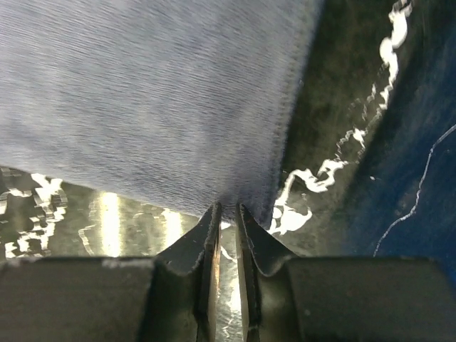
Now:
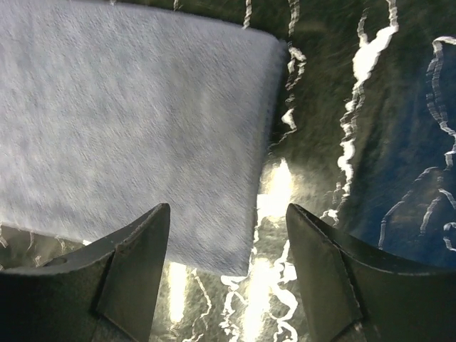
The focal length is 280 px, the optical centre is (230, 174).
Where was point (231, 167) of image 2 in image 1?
[220, 57]
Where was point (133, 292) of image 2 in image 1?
on the gripper
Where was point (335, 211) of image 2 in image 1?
[364, 132]
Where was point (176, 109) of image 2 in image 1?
out of view
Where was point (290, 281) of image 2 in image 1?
[288, 232]
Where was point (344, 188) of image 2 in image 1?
[382, 94]
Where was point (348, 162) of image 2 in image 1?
[395, 49]
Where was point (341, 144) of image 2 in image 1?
[390, 17]
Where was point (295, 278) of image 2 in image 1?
[295, 228]
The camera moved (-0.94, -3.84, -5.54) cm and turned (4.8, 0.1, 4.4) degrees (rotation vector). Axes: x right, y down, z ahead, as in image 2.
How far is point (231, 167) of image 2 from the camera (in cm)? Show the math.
Same point in image 1: (220, 57)
Lens distortion: small
With the camera's turn undone = (220, 57) rotated by (-4.8, -0.1, -4.4) degrees = (212, 85)
Disparity in y = 85 - 167 = -82 px
Pixels from centre = 85 - 174 = -89 px
Depth = (focal length * move down - pixels from centre * move ahead) / disparity = (280 * (-3.84) - (-89) * (-5.54)) / (-82) = (-1075.2 - 493.06) / (-82) = -1568.26 / (-82) = 19.1 cm
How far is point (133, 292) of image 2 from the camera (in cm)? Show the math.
Same point in image 1: it moves with the camera, so can't triangulate
Depth by eye: about 9.4 cm
